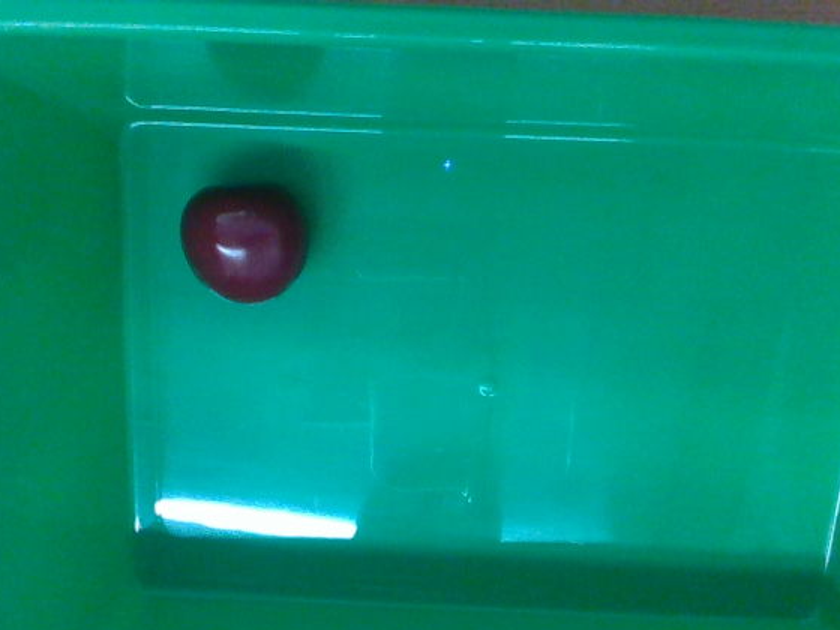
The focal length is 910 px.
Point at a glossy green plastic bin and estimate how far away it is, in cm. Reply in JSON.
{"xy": [515, 468], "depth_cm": 44.2}
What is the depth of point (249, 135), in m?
0.41
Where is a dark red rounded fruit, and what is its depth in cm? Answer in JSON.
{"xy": [242, 233], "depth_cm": 37.7}
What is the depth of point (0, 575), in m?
0.34
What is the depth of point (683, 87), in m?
0.32
